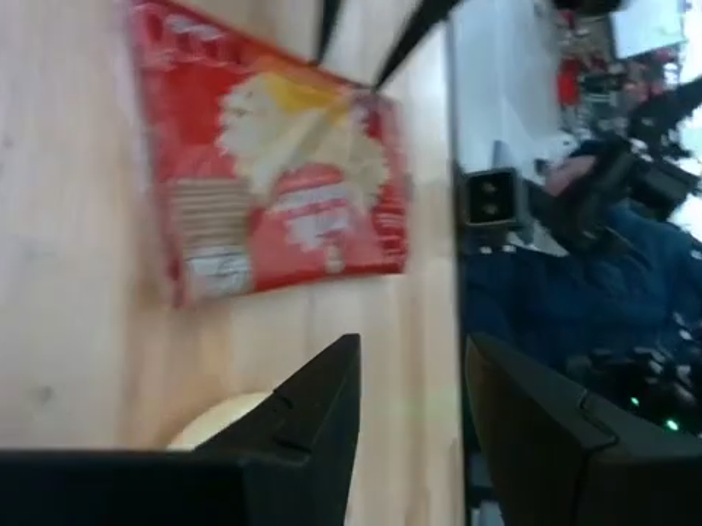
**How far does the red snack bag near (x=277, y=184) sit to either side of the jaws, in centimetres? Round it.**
left 5 cm

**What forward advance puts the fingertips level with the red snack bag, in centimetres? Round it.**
8 cm

